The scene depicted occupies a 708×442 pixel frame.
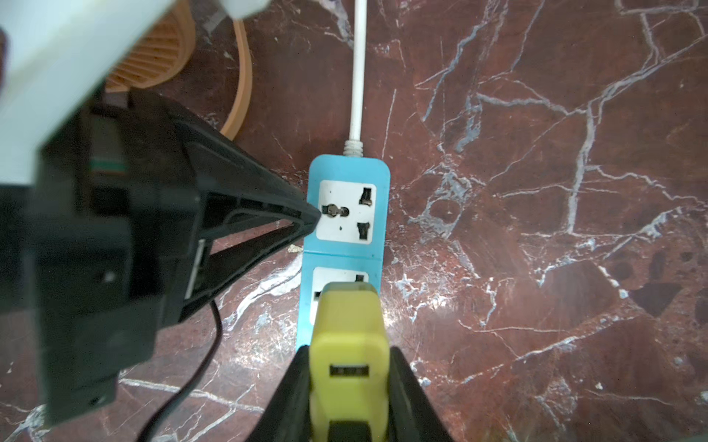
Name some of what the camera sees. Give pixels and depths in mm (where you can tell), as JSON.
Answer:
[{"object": "orange fan grille", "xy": [153, 53], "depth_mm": 147}, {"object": "thin black cable", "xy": [210, 356]}, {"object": "yellow-green plug", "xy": [346, 329], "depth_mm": 84}, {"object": "blue power strip", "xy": [346, 203], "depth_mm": 150}]

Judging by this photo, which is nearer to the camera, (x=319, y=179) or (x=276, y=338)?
(x=319, y=179)

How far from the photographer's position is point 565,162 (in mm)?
173

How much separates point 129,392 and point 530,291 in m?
0.312

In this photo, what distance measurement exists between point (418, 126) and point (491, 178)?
0.062 meters

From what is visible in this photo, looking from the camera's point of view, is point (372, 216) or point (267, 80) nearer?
point (372, 216)

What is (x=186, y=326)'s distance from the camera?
18.9 centimetres

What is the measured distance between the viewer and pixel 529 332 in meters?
0.179

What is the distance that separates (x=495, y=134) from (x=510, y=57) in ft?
0.165

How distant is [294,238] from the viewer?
0.140m

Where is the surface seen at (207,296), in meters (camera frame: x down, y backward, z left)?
(0.031, -0.106, 0.061)

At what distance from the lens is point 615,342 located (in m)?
0.176

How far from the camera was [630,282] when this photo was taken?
0.174m

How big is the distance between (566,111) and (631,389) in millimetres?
191

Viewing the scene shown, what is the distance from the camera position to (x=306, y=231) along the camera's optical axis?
141 millimetres

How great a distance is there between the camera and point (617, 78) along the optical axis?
16.9 centimetres

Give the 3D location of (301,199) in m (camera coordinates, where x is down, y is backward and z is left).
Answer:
(-0.009, -0.125, 0.024)

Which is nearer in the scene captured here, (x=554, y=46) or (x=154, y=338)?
(x=154, y=338)
